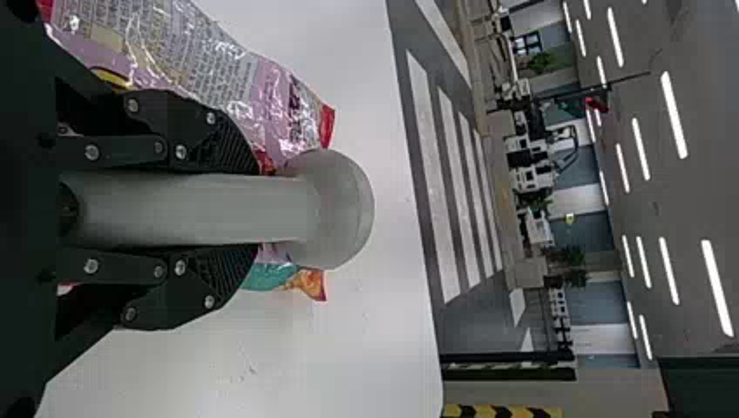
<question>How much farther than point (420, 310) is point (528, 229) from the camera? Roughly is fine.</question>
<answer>Approximately 8.1 m</answer>
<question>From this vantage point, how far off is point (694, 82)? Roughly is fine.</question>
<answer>Approximately 4.5 m</answer>
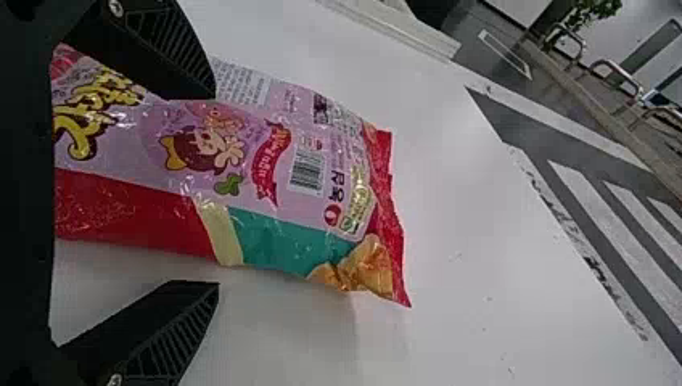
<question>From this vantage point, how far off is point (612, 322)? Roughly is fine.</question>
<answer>Approximately 0.3 m</answer>
